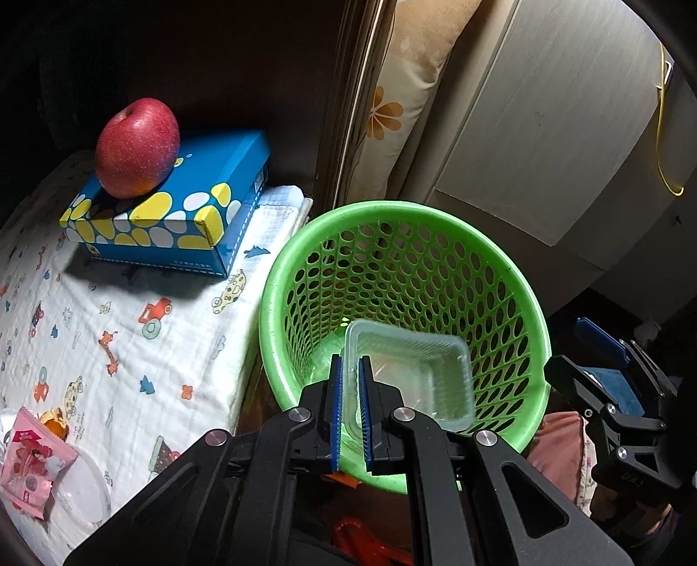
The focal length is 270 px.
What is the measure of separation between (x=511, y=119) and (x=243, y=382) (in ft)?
1.86

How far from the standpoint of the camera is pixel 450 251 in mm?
299

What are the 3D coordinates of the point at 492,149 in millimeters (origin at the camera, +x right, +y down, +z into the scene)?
(279, -284, 408)

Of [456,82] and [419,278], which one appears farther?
[456,82]

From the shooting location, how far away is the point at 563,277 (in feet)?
2.14

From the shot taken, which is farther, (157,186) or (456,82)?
(456,82)

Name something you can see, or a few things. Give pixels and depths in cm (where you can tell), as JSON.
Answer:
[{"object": "pink wrapper", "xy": [31, 462]}, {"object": "cloth", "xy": [131, 348], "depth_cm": 18.9}, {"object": "clear plastic tub", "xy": [410, 379]}]

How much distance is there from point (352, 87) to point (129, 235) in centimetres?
26.9

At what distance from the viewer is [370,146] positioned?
55.3 centimetres

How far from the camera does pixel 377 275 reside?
346mm

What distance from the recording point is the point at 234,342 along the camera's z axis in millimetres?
207

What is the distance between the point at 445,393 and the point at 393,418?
8.8 centimetres

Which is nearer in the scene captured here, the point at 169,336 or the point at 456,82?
the point at 169,336

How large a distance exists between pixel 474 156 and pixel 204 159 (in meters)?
0.47

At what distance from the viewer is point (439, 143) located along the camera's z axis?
505 millimetres

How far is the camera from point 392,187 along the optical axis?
2.681 feet

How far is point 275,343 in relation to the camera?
0.17 meters

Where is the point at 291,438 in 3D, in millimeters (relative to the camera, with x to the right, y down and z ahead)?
(-17, 42, 70)
